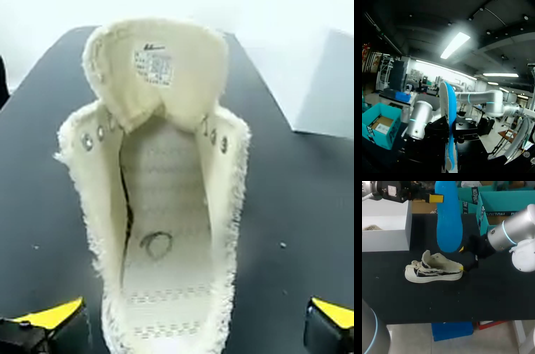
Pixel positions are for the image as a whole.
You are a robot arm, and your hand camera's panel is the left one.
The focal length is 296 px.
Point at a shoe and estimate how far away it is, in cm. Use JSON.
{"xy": [158, 207], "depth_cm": 22.9}
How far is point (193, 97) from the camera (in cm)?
18.8
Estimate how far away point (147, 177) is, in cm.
24.4
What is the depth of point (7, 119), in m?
0.294
